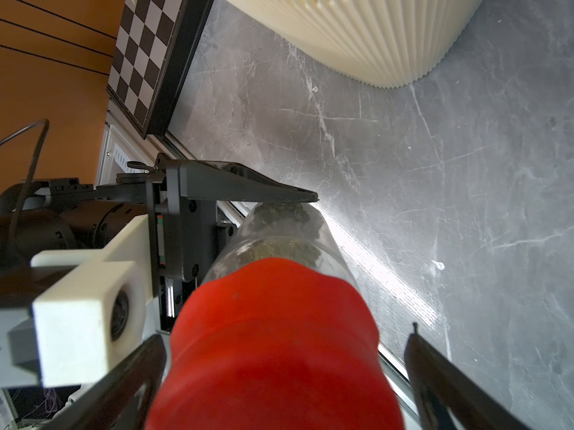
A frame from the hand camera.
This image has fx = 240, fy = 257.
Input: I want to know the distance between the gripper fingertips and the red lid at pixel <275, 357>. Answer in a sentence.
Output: The distance separating the red lid at pixel <275, 357> from the fingertips is 0.051 metres.
